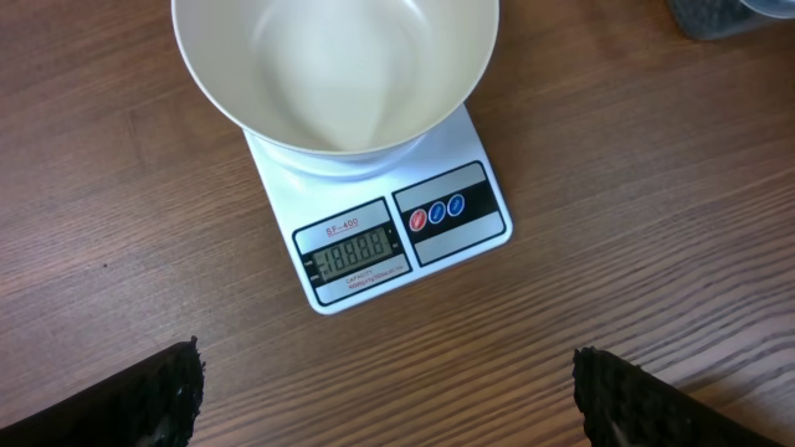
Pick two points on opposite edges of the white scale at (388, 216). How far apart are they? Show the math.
Actual size ≈ 15.1 cm
Opposite edges: (280, 226), (483, 149)
Size in pixels = √((483 - 280)² + (226 - 149)²) = 217 px
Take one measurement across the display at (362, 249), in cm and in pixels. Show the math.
Actual size ≈ 5.1 cm
Opposite edges: (318, 268), (388, 239)
Size in pixels = √((388 - 318)² + (268 - 239)²) = 76 px
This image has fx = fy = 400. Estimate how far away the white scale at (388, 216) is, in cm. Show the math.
Distance = focal length × actual size / size in pixels = 400 × 15.1 / 217 = 27.8 cm
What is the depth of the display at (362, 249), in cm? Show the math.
Distance = focal length × actual size / size in pixels = 400 × 5.1 / 76 = 26.8 cm
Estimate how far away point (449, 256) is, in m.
0.283
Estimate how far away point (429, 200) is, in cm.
28.2
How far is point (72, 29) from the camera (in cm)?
30.3
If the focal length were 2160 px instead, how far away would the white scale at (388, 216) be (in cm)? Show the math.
Distance = focal length × actual size / size in pixels = 2160 × 15.1 / 217 = 150.3 cm
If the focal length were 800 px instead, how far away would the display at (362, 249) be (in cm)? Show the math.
Distance = focal length × actual size / size in pixels = 800 × 5.1 / 76 = 53.7 cm
